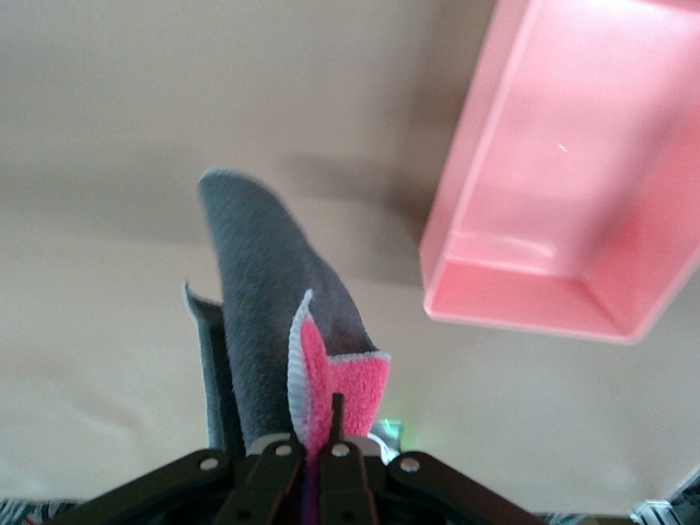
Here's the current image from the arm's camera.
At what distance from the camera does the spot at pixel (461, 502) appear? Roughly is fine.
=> Its depth is about 9 cm.
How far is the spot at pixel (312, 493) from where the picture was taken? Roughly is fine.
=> Close to 11 cm.
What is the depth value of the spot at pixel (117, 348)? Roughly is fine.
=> Roughly 57 cm from the viewpoint.
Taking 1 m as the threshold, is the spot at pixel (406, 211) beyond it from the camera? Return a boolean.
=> false
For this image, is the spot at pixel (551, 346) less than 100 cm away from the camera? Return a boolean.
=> true
